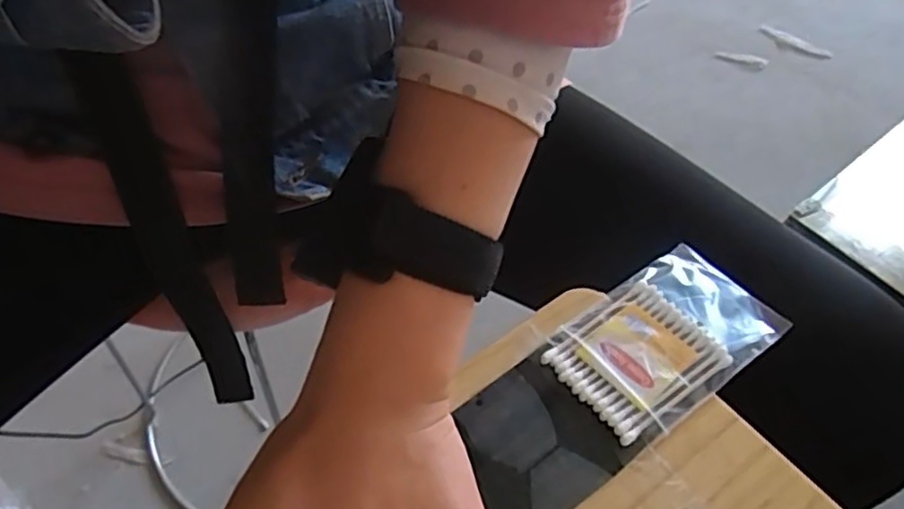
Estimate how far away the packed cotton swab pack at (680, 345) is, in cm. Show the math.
Endpoints: (581, 402), (730, 278)
Physical span ≈ 9.1 cm
Apparent span = √((730 − 581)² + (402 − 278)²) = 194 px
Focal length ≈ 670 px
Distance = focal length × physical span / apparent span = 670 × 9.1 / 194 = 31.4 cm
